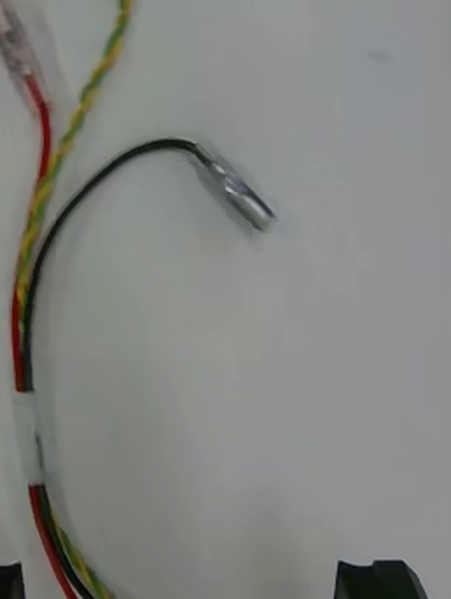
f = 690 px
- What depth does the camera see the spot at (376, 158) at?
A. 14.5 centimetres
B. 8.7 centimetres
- A
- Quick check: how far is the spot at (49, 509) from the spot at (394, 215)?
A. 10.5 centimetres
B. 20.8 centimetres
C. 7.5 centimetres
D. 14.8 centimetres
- A
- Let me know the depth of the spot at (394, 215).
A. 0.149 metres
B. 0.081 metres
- A
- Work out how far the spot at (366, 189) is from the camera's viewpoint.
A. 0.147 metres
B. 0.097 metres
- A
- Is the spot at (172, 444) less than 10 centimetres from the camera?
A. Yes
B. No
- B
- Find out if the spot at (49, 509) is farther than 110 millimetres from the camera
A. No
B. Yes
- B
